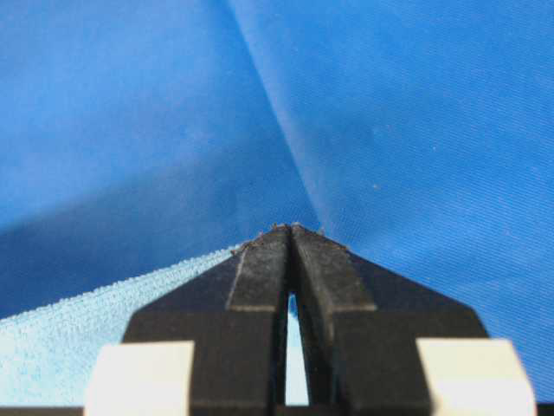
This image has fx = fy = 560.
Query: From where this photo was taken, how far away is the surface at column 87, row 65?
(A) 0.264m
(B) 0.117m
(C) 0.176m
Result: (A) 0.264m
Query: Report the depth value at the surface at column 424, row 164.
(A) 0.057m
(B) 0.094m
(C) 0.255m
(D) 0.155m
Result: (C) 0.255m
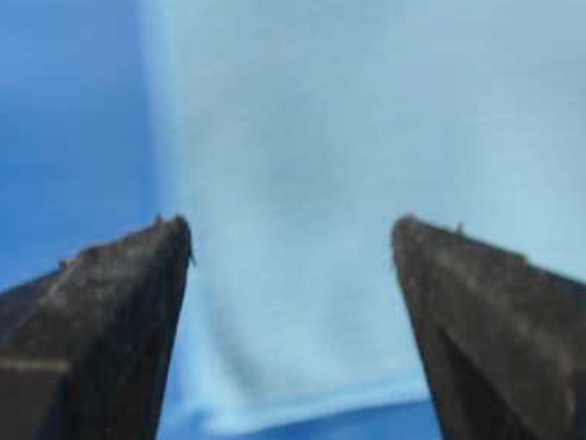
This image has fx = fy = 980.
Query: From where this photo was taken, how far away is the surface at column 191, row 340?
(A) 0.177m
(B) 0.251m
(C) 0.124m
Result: (B) 0.251m
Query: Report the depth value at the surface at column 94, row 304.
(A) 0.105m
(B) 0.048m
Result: (A) 0.105m
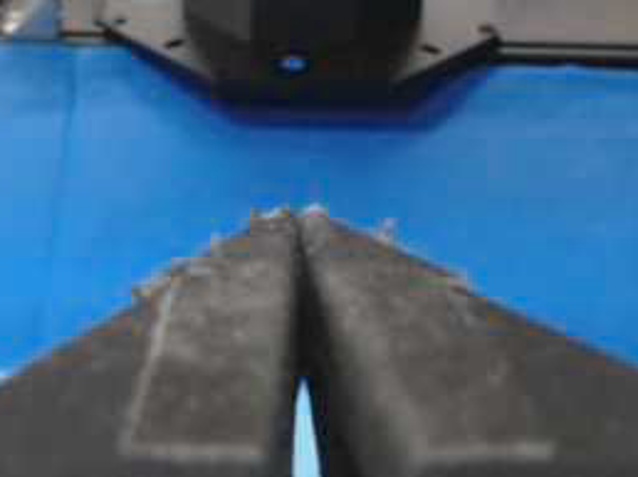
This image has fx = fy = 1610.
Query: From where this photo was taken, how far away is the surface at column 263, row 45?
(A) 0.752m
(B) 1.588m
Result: (A) 0.752m
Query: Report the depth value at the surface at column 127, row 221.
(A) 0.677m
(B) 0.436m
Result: (A) 0.677m
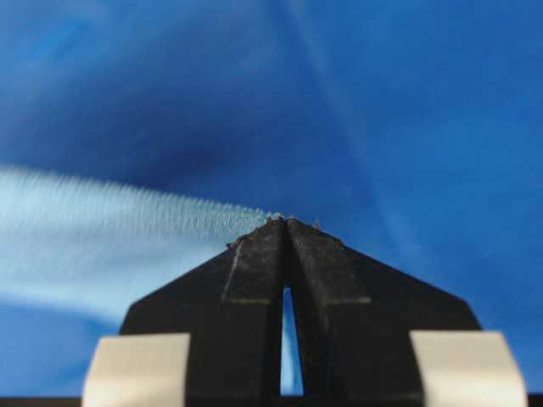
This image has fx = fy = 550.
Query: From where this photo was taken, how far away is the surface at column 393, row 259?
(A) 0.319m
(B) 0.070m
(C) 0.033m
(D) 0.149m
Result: (A) 0.319m
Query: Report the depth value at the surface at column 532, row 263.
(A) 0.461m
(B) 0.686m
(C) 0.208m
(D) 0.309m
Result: (D) 0.309m
